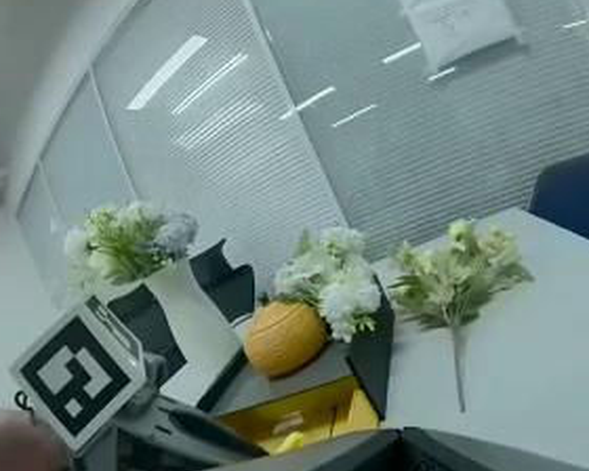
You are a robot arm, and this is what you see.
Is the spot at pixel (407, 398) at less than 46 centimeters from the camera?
yes

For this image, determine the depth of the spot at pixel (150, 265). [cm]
46.7 centimeters

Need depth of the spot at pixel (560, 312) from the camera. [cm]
25.3 centimeters

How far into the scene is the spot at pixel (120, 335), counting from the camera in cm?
23.3 centimeters

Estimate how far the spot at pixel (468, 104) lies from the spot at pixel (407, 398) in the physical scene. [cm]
101.7 centimeters

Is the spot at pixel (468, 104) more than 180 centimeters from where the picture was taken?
no

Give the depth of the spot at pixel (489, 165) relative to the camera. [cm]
94.6 centimeters

